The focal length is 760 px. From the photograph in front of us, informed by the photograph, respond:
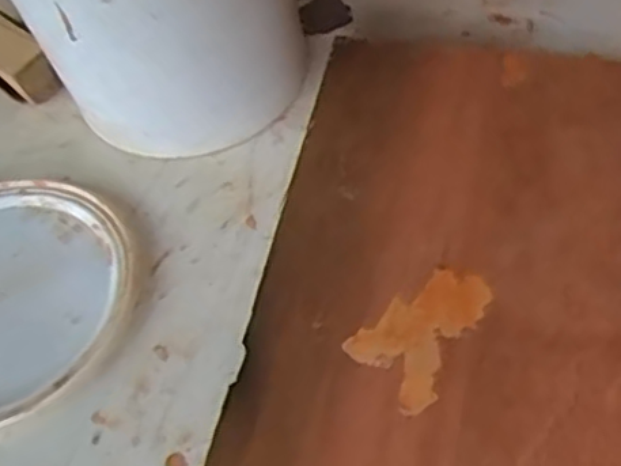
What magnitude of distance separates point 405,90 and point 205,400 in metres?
0.245

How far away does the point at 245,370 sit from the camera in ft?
1.487

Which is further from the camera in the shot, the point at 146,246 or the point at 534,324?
the point at 146,246

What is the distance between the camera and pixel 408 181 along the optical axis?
0.493m

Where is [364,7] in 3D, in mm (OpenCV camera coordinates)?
(46, -183, 616)

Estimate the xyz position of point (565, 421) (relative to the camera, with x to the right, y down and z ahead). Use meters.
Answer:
(0.139, 0.103, 0.400)

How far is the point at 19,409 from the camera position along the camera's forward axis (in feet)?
1.560

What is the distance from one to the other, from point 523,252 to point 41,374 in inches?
11.94

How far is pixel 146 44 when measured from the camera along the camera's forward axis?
0.472 meters

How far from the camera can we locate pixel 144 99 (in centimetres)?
51.6

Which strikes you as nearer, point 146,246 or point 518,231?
point 518,231

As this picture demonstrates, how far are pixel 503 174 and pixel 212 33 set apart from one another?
0.206 m

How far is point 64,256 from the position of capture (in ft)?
1.759

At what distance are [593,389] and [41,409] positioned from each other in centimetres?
31.6

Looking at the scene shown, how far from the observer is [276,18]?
1.729 feet

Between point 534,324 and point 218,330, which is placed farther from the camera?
point 218,330

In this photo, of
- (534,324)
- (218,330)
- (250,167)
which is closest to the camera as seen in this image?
(534,324)

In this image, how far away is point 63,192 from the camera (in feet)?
1.834

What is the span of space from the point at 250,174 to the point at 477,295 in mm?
189

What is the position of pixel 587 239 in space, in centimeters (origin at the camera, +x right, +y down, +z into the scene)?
(17.1, 0.4, 45.0)

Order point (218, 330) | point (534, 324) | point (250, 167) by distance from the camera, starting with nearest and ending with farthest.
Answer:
point (534, 324) → point (218, 330) → point (250, 167)

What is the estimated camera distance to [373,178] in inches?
19.62

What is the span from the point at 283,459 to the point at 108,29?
0.261 metres
